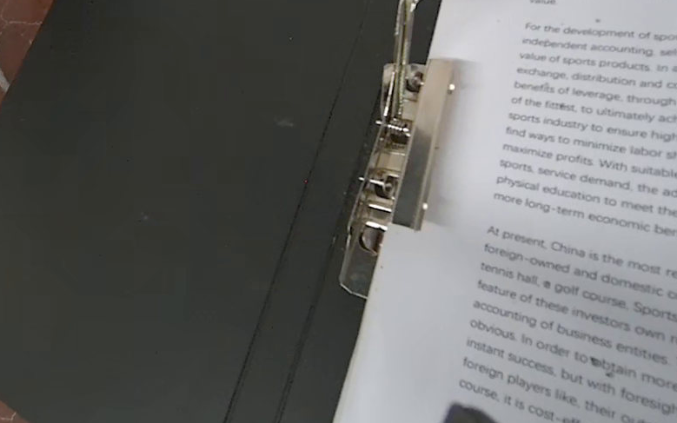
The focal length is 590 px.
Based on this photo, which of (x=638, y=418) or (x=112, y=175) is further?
(x=112, y=175)

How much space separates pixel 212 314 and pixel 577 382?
0.130 m

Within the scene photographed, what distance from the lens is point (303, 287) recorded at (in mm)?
262

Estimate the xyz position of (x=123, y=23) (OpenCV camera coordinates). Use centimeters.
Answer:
(-13.6, -11.2, 35.3)

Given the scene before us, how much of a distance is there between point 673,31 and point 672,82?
2.0 cm

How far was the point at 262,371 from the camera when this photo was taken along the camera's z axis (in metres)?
0.253

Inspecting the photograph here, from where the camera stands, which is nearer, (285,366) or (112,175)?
(285,366)

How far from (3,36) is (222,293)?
282 millimetres

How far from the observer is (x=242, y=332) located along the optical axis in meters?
0.261

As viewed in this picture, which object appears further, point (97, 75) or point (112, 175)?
point (97, 75)

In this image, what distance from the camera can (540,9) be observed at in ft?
0.900

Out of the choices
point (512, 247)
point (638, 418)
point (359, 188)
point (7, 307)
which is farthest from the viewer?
point (7, 307)

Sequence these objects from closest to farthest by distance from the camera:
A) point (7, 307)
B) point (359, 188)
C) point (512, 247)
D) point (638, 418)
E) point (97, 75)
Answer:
point (638, 418), point (512, 247), point (359, 188), point (7, 307), point (97, 75)

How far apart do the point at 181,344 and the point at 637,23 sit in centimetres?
21.8

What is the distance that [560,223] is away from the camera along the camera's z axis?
0.246 meters

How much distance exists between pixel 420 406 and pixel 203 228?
11.2 cm

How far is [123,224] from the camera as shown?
296 millimetres

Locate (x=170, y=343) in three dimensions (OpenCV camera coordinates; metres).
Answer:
(-0.075, 0.056, 0.267)

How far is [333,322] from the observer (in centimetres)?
25.3

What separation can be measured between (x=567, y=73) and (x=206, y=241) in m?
0.161

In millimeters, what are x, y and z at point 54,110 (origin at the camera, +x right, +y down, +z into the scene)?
(-178, -56, 341)

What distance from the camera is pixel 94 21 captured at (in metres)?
0.363

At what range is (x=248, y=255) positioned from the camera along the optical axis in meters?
0.272
